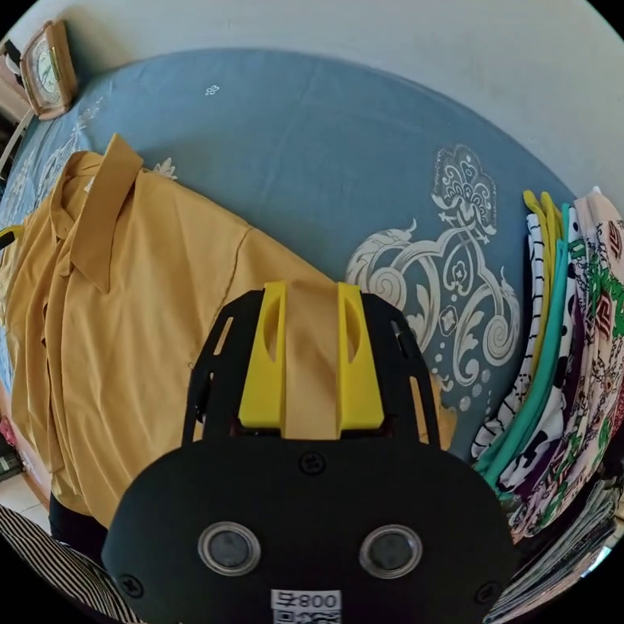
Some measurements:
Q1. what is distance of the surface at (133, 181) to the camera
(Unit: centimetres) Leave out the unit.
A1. 21.7

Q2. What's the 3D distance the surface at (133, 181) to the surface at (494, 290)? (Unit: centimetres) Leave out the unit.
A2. 52.7

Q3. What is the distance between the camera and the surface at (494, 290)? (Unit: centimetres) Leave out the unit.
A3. 24.5

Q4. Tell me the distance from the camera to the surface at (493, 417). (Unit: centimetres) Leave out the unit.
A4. 24.8

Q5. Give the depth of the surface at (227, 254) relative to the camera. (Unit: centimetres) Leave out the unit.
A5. 23.1

